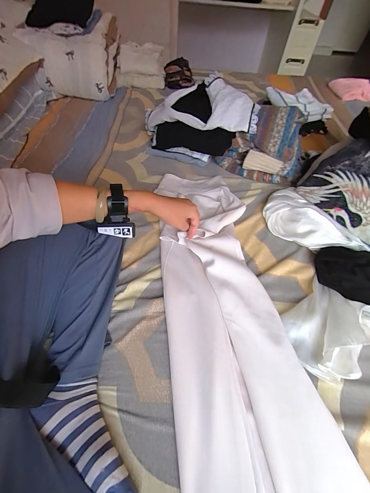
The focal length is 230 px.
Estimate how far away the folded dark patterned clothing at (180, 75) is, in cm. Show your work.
Endpoints: (178, 57), (178, 89)
Actual span ≈ 17.1 cm
Apparent span = 89 − 57 = 32 px
Distance from the camera = focal length × actual span / apparent span = 230 × 17.1 / 32 = 122.9 cm
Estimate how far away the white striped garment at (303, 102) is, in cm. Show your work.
Endpoints: (269, 86), (330, 118)
Actual span ≈ 29.7 cm
Apparent span = √((330 − 269)² + (118 − 86)²) = 69 px
Distance from the camera = focal length × actual span / apparent span = 230 × 29.7 / 69 = 99.0 cm
